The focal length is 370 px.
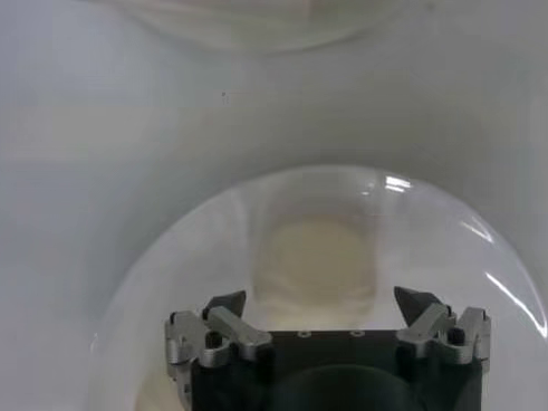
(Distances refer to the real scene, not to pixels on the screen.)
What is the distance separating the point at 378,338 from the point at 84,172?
20.9 centimetres

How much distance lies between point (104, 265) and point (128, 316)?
4.1 centimetres

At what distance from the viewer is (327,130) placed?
25.2 centimetres

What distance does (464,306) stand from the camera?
24.1 centimetres

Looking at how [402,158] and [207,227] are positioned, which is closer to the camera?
[207,227]

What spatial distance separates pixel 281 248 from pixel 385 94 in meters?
0.13

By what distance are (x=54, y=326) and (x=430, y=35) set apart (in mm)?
323

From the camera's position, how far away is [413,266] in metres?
0.24

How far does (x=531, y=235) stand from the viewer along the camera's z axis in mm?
253

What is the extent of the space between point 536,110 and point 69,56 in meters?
0.33

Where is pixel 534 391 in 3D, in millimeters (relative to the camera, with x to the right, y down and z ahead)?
(191, 137, 250)

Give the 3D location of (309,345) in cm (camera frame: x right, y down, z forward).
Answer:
(1.5, 5.8, 15.1)

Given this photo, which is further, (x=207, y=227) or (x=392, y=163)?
(x=392, y=163)

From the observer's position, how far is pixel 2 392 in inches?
9.84

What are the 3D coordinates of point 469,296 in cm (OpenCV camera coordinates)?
(13.4, 6.3, 24.0)

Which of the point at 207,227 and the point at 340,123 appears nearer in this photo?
the point at 207,227

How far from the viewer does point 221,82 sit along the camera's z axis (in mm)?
251

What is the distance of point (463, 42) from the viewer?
0.25m

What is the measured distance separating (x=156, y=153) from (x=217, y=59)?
0.07m

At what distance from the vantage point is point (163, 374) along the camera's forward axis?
0.24 meters

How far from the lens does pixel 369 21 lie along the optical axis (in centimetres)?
25.1
